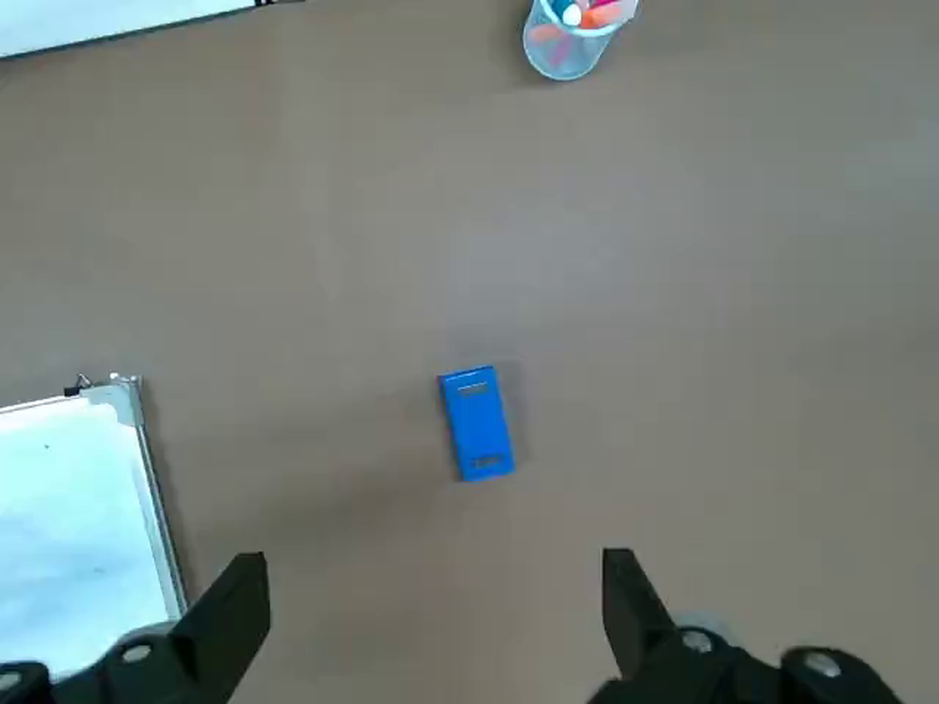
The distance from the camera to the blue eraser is 55.1 cm.
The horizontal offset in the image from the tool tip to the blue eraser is 0.7 cm right.
